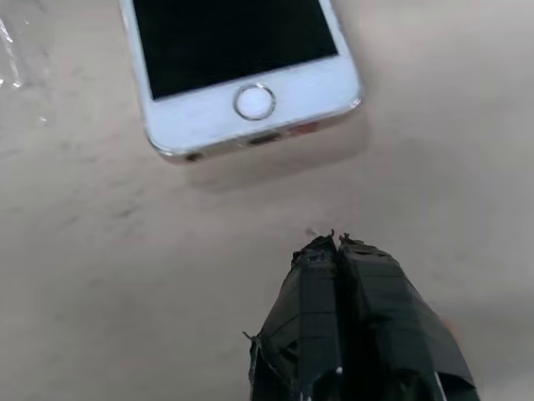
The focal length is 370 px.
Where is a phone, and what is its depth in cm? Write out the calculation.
Pixel: (236, 73)
Edge pixels: (138, 83), (346, 42)
Size in the image = √((346 - 138)² + (83 - 42)²) = 212 px
Physical size ≈ 6.0 cm
Depth = focal length × physical size / size in the image = 370 × 6.0 / 212 = 10.5 cm
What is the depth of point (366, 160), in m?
0.11
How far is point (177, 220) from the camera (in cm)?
10.8
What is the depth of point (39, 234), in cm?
10.7
